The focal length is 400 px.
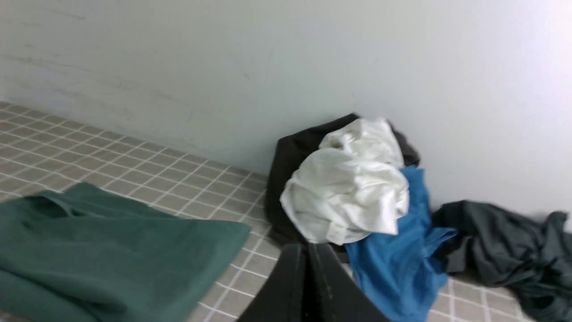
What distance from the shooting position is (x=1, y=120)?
2.930 feet

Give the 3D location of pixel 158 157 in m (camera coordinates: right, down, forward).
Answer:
(-0.271, -0.022, 0.808)

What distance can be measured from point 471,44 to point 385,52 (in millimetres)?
121

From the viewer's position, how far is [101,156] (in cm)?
79.2

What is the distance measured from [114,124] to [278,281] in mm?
863

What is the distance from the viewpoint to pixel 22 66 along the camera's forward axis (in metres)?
0.849

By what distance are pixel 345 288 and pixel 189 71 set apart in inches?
28.02

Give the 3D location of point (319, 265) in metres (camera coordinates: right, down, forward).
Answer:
(0.006, 0.024, 0.099)

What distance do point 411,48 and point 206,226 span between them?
15.62 inches

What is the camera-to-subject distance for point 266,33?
2.171ft

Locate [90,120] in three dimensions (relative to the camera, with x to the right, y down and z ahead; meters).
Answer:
(-0.437, -0.103, 0.871)

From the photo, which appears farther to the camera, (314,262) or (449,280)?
(449,280)

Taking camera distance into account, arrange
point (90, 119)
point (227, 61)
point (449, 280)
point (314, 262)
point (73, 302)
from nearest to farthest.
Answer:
point (314, 262) < point (73, 302) < point (449, 280) < point (227, 61) < point (90, 119)

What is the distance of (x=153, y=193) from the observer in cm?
70.0

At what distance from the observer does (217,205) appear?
0.685 metres

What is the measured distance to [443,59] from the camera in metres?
0.605

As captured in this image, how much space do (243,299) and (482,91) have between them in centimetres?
45.7

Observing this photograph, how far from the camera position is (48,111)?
0.892m

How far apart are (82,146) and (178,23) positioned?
1.074 ft

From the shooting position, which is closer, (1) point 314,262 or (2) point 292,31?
(1) point 314,262

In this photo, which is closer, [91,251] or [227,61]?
[91,251]

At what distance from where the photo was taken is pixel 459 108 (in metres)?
0.635

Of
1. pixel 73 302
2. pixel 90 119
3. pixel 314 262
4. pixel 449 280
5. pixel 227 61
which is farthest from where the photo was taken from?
pixel 90 119
